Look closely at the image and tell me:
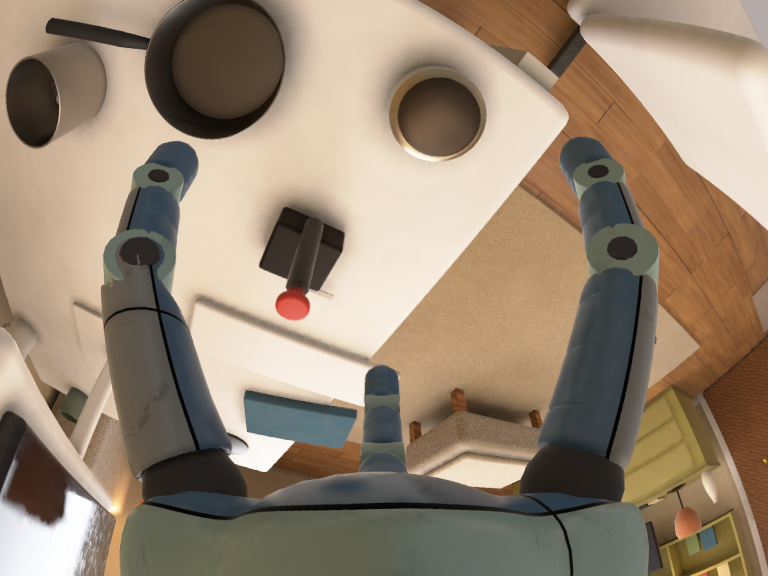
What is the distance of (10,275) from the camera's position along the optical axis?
546mm

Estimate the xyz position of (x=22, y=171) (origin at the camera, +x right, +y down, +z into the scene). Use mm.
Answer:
(-674, -217, 390)

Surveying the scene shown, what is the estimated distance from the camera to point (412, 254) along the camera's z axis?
0.545 meters

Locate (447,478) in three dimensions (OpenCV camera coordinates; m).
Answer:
(0.406, 1.219, 2.032)

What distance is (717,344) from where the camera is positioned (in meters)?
2.054

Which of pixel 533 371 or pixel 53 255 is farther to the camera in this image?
pixel 533 371

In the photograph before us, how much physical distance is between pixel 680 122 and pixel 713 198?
1.393 metres

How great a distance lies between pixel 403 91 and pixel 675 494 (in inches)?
171.71

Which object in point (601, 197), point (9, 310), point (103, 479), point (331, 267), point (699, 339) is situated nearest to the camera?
point (601, 197)

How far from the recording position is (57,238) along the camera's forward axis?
19.42 inches

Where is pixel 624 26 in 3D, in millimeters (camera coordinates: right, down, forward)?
(365, -397, 348)

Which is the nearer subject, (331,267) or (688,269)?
(331,267)

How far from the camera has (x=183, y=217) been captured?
1.603ft

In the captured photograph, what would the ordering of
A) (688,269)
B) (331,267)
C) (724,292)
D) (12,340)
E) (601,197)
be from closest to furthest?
(601,197) → (12,340) → (331,267) → (688,269) → (724,292)

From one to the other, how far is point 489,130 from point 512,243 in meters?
1.077

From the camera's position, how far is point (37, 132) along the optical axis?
0.299m

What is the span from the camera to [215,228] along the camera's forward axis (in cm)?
50.5

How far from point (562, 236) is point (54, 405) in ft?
7.845

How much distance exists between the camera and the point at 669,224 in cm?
134.5

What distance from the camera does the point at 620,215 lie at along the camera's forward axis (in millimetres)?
72

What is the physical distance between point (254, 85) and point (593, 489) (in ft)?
1.534

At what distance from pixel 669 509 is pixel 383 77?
442.3 centimetres
